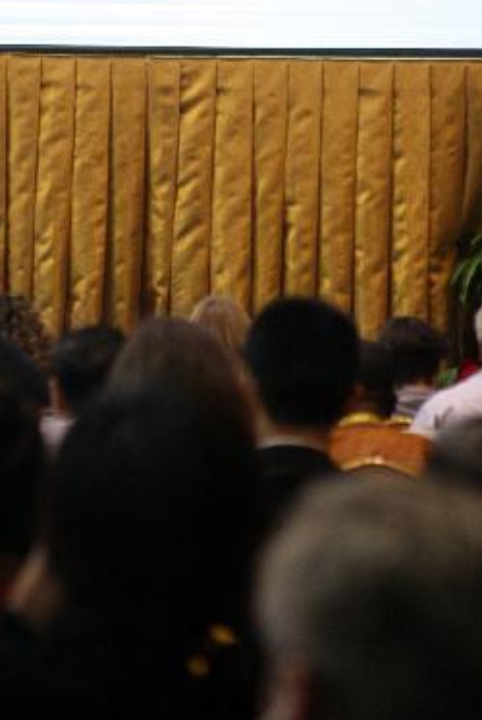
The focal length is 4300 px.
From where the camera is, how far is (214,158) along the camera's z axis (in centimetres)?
1712

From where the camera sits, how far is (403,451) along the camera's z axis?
23.0 ft

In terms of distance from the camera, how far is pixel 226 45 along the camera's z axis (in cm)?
1704

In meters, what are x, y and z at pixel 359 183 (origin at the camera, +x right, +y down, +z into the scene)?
(0.47, -0.70, 17.14)

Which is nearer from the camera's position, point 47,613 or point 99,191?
point 47,613

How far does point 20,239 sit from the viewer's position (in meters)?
17.3

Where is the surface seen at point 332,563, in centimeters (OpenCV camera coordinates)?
(4, 10, 210)

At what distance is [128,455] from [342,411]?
292 cm

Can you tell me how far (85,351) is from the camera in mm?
7805

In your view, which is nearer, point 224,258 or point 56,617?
point 56,617

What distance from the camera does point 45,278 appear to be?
1723cm

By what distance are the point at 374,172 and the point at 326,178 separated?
0.65 ft

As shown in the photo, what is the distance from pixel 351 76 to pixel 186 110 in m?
0.68

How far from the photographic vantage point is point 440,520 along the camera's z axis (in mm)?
2147

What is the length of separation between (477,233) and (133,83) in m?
1.50

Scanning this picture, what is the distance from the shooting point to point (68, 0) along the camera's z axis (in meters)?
17.1

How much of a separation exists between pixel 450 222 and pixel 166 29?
1362 millimetres

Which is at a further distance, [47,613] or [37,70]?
[37,70]

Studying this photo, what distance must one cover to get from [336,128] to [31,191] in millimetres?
1267

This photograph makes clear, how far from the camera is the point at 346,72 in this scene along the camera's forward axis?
17.0 meters

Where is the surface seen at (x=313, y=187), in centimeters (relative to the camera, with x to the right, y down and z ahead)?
(29, -69, 1714)
